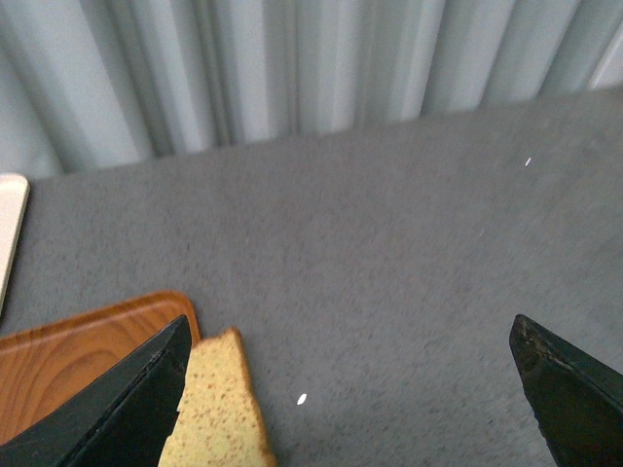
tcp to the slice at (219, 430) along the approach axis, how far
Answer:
9.3 cm
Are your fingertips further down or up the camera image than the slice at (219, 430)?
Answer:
up
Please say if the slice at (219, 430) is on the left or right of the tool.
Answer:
left
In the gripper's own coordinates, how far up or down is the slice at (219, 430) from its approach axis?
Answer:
down 18.6 cm
